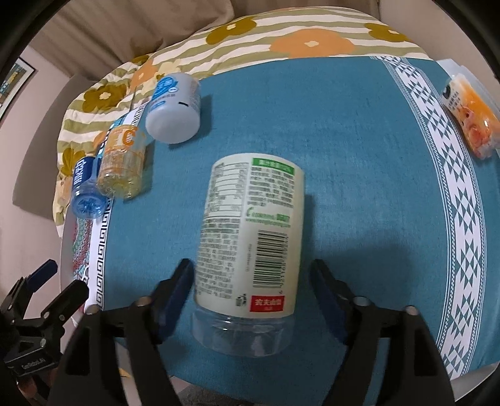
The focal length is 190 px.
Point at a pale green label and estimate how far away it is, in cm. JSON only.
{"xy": [250, 237], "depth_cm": 8.7}
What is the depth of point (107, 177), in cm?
16.4
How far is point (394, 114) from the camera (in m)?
0.135
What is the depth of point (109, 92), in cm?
75.3
